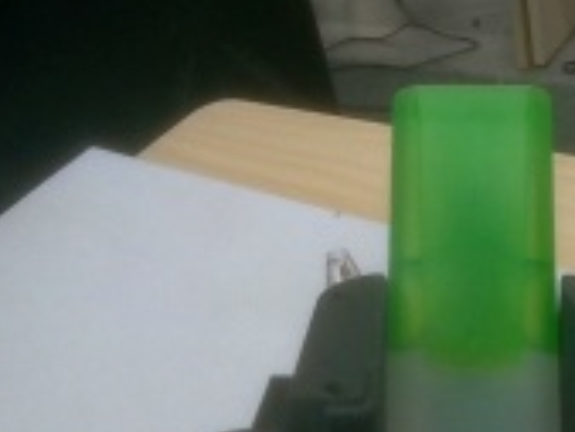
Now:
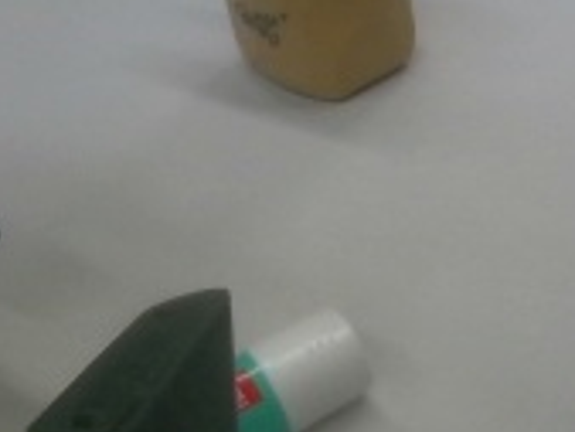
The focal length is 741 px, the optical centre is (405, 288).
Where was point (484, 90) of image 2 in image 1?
out of view
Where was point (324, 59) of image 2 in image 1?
out of view
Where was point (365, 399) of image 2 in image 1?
out of view
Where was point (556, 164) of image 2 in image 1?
out of view
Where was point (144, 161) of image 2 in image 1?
out of view
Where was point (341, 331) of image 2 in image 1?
out of view
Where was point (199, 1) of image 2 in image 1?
out of view
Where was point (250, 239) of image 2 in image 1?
out of view
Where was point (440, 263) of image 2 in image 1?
out of view
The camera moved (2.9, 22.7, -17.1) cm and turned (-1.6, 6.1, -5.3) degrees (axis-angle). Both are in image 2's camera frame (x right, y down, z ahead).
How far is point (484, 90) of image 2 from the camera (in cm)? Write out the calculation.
In image 1: out of view, so can't triangulate
Depth by eye: about 31.9 cm
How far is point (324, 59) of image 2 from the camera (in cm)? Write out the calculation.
In image 1: out of view, so can't triangulate
Depth by eye: about 30.1 cm
